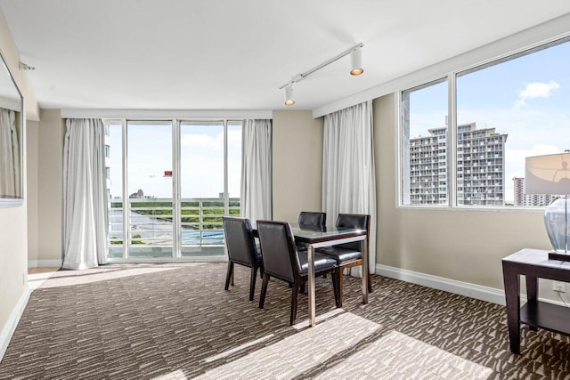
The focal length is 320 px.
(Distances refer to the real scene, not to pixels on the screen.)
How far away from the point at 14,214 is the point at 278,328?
248cm

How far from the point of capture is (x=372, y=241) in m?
4.23

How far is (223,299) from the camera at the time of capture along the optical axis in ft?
11.0

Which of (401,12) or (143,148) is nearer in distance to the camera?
(401,12)

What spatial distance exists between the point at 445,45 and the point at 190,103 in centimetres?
342

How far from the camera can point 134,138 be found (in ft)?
17.4

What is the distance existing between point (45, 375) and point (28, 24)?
257cm

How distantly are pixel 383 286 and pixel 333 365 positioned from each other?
188 cm

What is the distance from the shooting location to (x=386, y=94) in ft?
13.5

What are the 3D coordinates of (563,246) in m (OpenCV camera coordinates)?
(1.90, 0.38, 2.20)

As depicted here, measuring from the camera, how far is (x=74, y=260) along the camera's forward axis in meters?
4.92

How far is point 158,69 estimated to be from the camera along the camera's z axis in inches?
138

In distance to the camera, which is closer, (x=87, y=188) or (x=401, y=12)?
(x=401, y=12)

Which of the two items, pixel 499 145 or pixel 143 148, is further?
pixel 143 148

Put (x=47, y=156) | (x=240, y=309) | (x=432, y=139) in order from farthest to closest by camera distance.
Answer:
(x=47, y=156) > (x=432, y=139) > (x=240, y=309)

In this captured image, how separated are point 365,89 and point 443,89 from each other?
0.98m

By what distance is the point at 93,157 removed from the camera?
16.7 feet

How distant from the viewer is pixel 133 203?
5250 mm

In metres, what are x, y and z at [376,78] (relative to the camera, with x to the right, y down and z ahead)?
(1.10, -1.34, 3.89)

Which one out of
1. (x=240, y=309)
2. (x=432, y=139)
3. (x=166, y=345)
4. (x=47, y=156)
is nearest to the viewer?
(x=166, y=345)

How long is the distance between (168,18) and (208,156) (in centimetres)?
300

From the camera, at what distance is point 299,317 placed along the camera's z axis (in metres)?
2.83

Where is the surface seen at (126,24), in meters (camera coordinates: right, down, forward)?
(-1.27, -1.32, 2.58)
